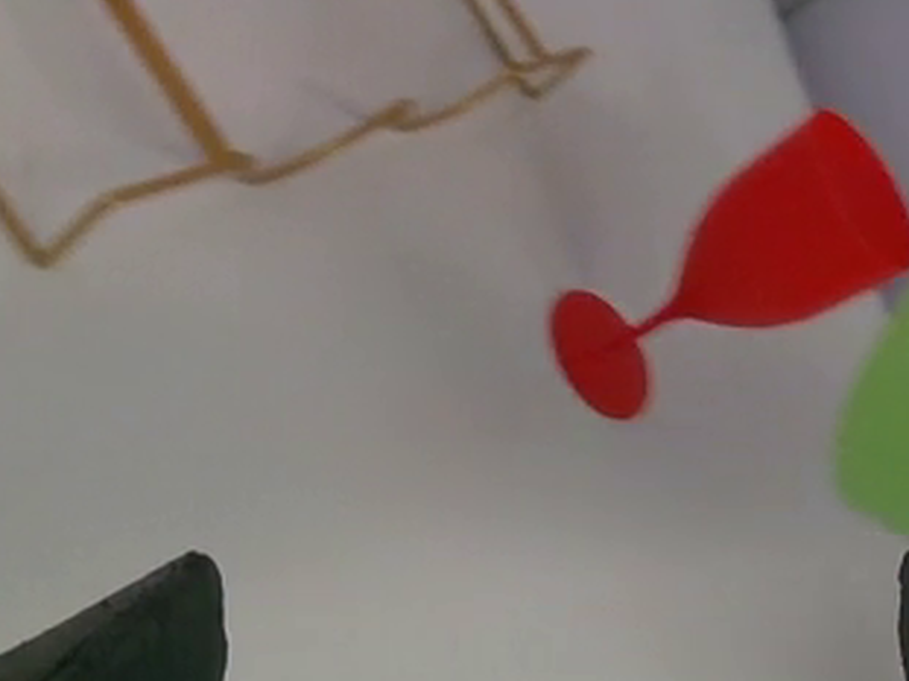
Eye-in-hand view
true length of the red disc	7 cm
